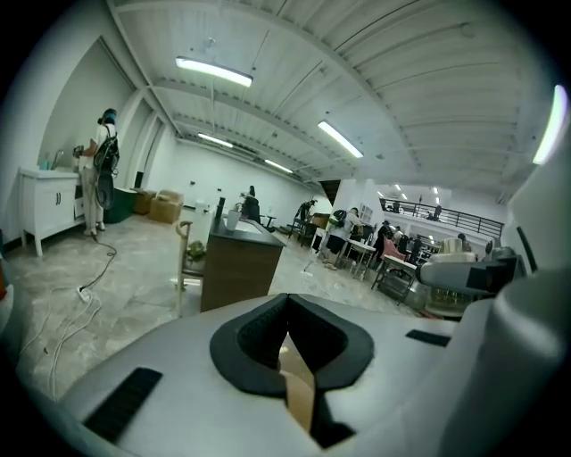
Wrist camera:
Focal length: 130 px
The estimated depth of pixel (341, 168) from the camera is 3539mm.
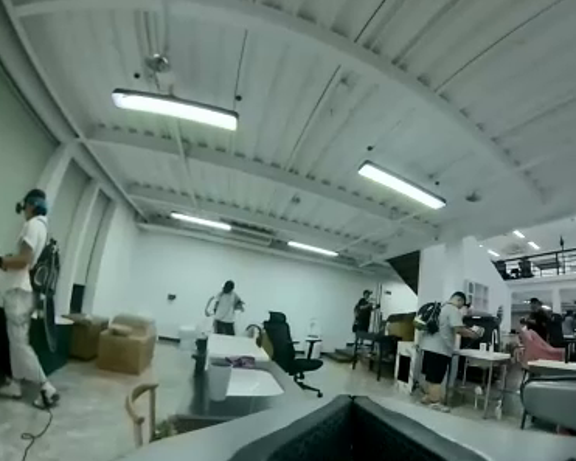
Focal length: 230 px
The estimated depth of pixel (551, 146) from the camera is 1383mm.
